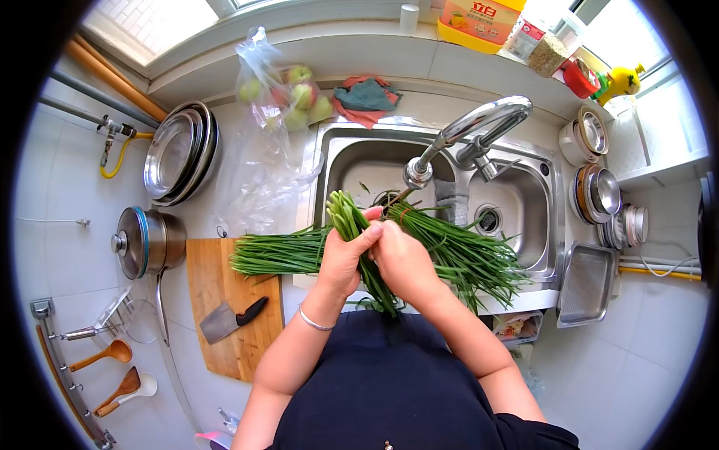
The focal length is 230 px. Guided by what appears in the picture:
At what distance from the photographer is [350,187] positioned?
0.701m

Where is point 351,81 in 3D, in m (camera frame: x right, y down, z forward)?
(-0.037, -0.374, 0.490)

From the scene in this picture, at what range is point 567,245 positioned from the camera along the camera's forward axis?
0.494m

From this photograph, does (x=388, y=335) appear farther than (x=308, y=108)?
No

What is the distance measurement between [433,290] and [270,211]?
1.311 ft

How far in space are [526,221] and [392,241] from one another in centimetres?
60.5

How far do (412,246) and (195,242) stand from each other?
58.5 centimetres

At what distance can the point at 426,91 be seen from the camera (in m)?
0.507

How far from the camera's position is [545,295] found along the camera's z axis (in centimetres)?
50.0

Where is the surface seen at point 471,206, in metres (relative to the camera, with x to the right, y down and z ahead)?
(0.337, -0.076, 0.678)

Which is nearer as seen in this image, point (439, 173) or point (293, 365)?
point (293, 365)

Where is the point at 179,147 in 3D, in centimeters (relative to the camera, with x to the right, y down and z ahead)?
(-57.3, -25.4, 49.6)

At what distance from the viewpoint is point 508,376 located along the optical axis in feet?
0.797

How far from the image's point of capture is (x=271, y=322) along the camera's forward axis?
1.679ft

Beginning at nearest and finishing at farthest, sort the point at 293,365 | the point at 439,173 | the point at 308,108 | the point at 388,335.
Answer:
the point at 293,365 → the point at 388,335 → the point at 308,108 → the point at 439,173

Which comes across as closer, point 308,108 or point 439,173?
point 308,108

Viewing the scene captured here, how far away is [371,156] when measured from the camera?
693 mm

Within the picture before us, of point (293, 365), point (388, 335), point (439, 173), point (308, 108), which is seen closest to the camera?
point (293, 365)

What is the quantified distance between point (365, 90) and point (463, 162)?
0.975 ft

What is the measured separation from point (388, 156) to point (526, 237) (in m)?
0.536

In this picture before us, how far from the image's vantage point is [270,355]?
0.277 metres

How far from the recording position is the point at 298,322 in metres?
0.293

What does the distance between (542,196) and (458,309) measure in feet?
1.946
